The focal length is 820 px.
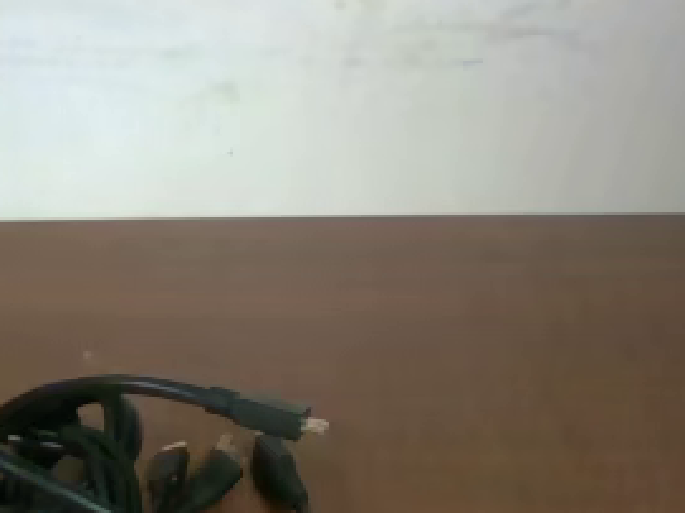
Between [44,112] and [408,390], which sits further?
[44,112]

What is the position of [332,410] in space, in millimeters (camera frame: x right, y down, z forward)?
(-6, 78, 411)

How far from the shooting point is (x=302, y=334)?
1.572ft

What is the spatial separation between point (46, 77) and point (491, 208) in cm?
34.0

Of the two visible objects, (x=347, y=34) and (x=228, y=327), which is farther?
(x=347, y=34)

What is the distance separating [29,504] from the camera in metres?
0.29

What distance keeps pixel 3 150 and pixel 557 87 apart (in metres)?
0.41

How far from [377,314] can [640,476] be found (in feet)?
0.60

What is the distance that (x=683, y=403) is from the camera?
42.0cm

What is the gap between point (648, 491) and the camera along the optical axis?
359 mm

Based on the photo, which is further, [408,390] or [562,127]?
[562,127]

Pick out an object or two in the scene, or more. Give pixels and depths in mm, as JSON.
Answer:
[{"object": "scuffed white wall", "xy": [228, 26], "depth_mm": 575}]

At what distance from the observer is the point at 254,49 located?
1.908 feet

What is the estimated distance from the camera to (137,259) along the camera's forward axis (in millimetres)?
573

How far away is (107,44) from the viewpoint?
578mm

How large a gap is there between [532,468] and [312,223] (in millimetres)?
302

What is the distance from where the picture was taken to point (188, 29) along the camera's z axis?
0.57 m

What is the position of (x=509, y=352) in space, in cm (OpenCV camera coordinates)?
(9.1, 5.4, 46.2)
